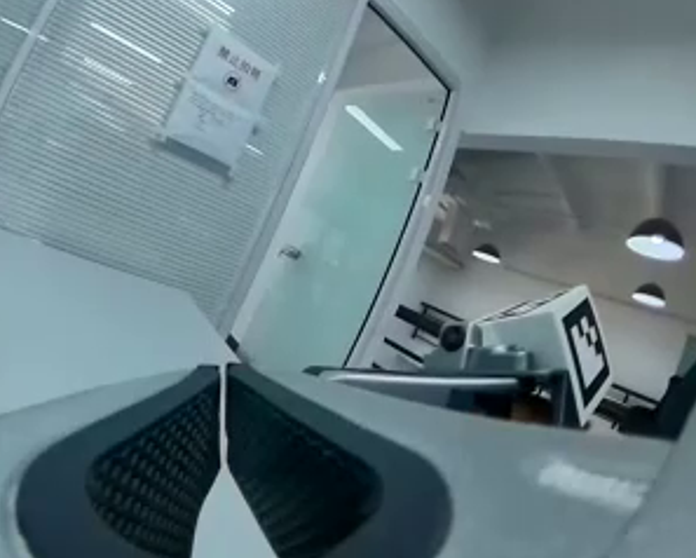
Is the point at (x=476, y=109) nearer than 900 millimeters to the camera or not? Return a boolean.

false

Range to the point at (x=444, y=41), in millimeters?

1946 millimeters

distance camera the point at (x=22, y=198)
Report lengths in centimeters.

75.6 centimeters

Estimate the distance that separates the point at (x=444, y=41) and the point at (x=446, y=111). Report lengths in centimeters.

44.0 centimeters

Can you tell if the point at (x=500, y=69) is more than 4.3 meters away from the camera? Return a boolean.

false

